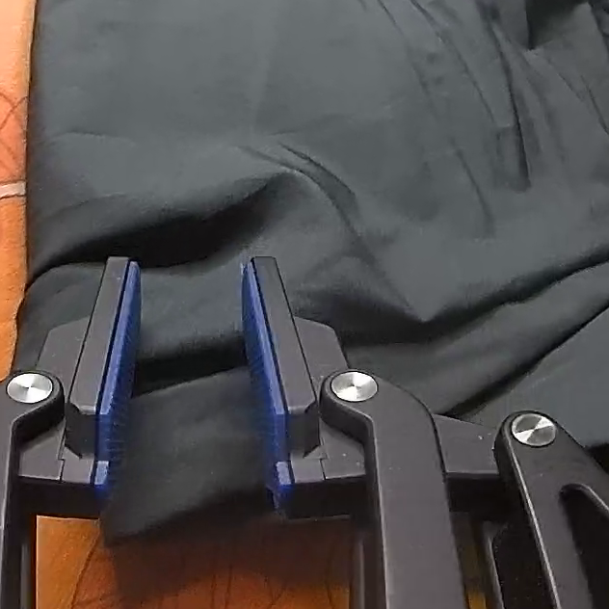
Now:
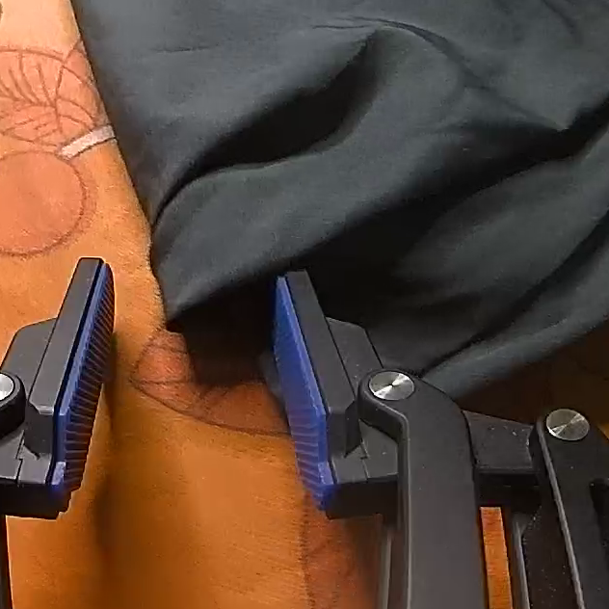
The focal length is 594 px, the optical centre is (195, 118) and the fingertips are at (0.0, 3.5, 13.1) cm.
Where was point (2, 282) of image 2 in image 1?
out of view
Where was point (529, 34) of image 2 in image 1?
[440, 212]
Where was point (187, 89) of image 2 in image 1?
[88, 176]
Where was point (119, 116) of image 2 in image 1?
[31, 179]
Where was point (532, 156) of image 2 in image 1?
[391, 335]
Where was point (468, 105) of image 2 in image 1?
[338, 275]
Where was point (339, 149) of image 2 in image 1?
[201, 279]
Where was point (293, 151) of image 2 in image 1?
[161, 266]
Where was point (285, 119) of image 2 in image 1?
[162, 235]
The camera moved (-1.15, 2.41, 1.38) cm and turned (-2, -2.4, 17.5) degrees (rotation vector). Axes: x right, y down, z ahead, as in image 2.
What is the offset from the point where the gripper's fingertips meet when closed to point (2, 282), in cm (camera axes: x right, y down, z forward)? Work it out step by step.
Same point in image 1: out of view, so can't triangulate
Depth ≈ 13.1 cm
Right of the camera ≈ -4.6 cm
Down from the camera ≈ 3.9 cm
Offset = (right, down, depth) - fingertips = (-4.6, 3.9, 13.1) - (0.0, 3.5, 13.1) = (-4.6, 0.4, 0.0) cm
Between the fingers? maybe
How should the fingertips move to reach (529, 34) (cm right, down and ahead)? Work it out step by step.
Same point in image 1: (440, 212)
Lens distortion: too large to triangulate
Depth ≈ 16.7 cm
Right of the camera ≈ 10.7 cm
Down from the camera ≈ -2.7 cm
Offset = (right, down, depth) - fingertips = (10.7, -2.7, 16.7) - (0.0, 3.5, 13.1) = (10.7, -6.2, 3.6) cm
Between the fingers? no
